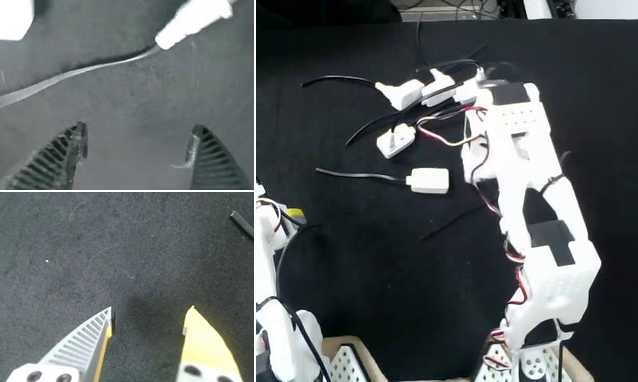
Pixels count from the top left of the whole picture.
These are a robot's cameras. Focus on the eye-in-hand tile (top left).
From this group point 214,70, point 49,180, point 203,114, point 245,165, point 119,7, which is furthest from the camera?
point 245,165

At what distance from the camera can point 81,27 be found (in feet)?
0.489

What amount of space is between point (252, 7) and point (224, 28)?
16 millimetres

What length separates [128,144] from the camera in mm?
209

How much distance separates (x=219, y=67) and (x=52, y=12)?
0.104 meters

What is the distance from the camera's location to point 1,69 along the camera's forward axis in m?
0.164

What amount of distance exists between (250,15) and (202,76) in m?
0.043

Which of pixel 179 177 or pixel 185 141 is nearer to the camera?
pixel 185 141

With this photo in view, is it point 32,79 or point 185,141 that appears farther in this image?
point 185,141

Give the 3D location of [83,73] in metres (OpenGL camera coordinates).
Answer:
(-0.028, 0.014, -0.168)

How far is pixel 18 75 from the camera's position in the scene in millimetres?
168

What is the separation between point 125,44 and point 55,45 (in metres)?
0.042

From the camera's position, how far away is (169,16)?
0.147m

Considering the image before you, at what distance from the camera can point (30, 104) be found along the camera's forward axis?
18.2cm

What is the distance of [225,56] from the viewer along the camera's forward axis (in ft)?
0.535

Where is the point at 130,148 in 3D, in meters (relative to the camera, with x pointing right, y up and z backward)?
(0.003, -0.043, -0.212)

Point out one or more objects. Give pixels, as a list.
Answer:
- loose plug [204,1]

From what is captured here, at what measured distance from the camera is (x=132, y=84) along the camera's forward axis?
174 millimetres
